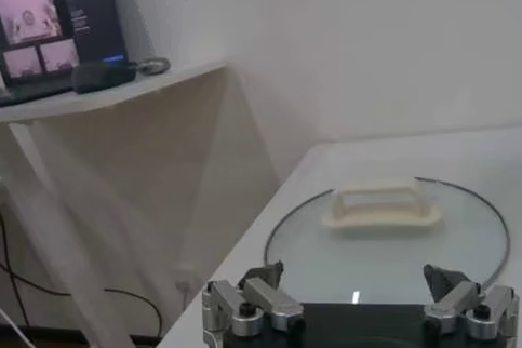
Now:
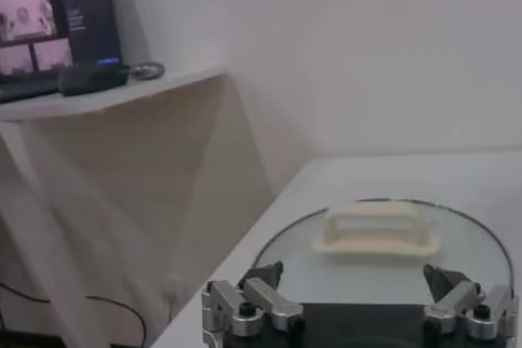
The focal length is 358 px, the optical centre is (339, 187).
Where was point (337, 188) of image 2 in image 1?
[341, 171]
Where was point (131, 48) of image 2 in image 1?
[134, 45]
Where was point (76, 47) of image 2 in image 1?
[81, 46]
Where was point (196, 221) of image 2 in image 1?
[205, 211]
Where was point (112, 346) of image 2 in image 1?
[131, 337]
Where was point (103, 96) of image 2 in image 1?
[115, 92]
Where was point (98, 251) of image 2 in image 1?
[112, 245]
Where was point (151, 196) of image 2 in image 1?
[161, 189]
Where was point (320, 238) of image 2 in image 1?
[329, 214]
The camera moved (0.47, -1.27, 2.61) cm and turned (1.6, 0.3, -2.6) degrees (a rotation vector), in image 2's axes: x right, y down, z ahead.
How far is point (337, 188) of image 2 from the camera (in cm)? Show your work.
Match in image 1: (341, 171)
Lens distortion: small
Without the rotation = (341, 171) rotated by (-1.6, -0.3, 2.6) degrees = (340, 181)
Parallax in y = 181 - 188 = -7 px, too small to triangulate
Estimated depth ≈ 58.7 cm
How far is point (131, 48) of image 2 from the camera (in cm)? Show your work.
Match in image 1: (134, 45)
Lens distortion: small
Without the rotation = (134, 45) rotated by (-1.6, -0.3, 2.6) degrees = (140, 47)
Parallax in x = 140 - 131 = 9 px, too small to triangulate
Estimated depth ≈ 73.7 cm
